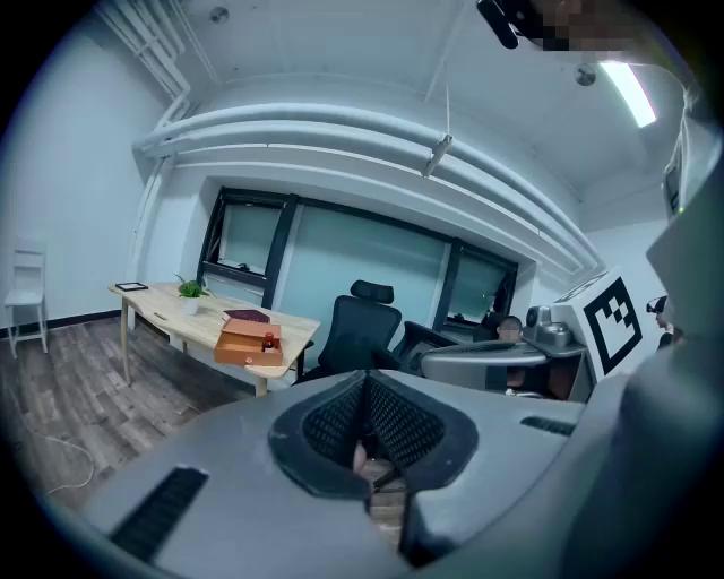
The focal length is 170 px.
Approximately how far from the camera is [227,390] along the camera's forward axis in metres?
1.180

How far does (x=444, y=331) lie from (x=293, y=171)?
6.800 ft

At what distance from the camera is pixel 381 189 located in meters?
1.269

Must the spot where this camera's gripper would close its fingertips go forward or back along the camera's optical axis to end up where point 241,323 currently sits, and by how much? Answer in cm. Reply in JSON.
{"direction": "forward", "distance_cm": 55.4}

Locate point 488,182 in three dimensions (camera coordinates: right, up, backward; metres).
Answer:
(0.916, 0.782, -0.969)

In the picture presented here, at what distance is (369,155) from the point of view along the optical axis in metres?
1.032

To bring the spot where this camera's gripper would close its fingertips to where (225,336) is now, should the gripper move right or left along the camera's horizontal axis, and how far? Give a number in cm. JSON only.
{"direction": "left", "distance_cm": 55.5}

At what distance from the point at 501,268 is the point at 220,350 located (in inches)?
101.40

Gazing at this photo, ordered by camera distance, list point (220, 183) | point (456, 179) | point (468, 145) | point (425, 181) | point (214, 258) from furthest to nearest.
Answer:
1. point (214, 258)
2. point (220, 183)
3. point (425, 181)
4. point (456, 179)
5. point (468, 145)

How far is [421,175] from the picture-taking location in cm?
118.2

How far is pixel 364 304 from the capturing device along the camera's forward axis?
1.309 metres

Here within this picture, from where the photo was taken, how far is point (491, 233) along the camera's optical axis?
1.341m

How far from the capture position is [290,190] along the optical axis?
140.7 cm

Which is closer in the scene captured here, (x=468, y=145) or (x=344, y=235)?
(x=468, y=145)

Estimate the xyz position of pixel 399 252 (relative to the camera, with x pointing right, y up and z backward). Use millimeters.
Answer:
(360, 356, -1639)

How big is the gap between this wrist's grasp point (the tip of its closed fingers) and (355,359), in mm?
1186

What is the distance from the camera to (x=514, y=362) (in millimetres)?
92

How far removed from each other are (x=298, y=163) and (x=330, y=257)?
89.4cm

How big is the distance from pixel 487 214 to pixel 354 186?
3.991 feet

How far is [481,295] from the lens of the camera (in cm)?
187.6

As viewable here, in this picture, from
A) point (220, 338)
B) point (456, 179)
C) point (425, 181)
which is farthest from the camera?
point (425, 181)

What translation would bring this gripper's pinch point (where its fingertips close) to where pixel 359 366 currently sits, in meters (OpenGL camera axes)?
(-0.038, -0.519, -1.073)

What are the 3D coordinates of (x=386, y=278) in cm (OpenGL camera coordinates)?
(22.4, 9.8, -164.4)

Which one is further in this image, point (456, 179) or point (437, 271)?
point (437, 271)

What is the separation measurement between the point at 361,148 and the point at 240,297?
1.761 meters

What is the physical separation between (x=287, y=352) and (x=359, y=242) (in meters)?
1.208
